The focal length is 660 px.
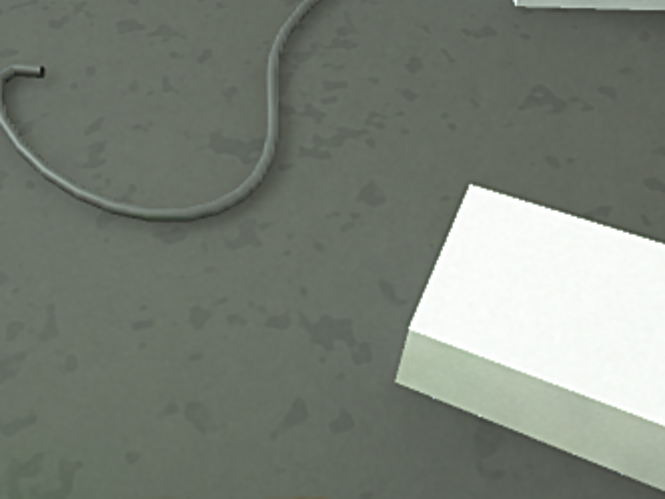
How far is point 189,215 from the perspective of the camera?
0.19 metres

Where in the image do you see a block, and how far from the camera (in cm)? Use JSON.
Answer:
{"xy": [609, 351], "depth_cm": 14.3}

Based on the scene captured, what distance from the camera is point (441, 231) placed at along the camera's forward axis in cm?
19.5

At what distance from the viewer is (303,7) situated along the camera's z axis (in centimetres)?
25.2

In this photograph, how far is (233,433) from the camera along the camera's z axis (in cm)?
15.6

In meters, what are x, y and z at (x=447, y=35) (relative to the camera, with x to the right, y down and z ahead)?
(0.041, -0.078, 0.250)

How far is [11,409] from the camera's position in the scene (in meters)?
0.16

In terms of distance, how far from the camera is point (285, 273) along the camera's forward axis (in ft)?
0.61

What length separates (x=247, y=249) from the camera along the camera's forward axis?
189mm

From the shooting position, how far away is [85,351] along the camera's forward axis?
0.17 m
